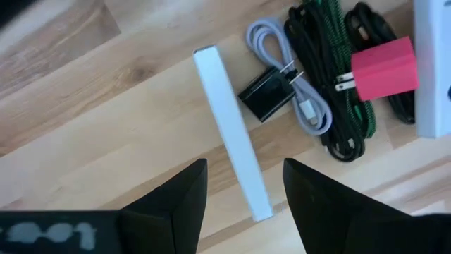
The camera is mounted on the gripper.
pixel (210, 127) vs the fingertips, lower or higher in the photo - higher
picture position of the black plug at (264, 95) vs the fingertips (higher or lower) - higher
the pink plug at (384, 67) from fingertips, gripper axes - 104mm right / 41mm up / 74mm forward
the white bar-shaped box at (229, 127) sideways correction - 9mm left
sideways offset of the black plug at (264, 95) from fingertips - 20mm right
